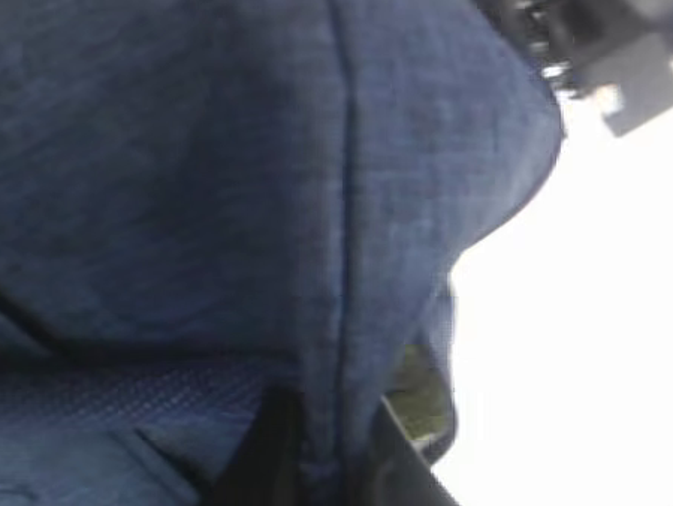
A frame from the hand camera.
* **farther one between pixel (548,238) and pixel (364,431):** pixel (548,238)
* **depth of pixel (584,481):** 40 cm
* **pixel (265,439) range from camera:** 10 cm
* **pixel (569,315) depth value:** 40 cm
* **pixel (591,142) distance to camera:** 40 cm
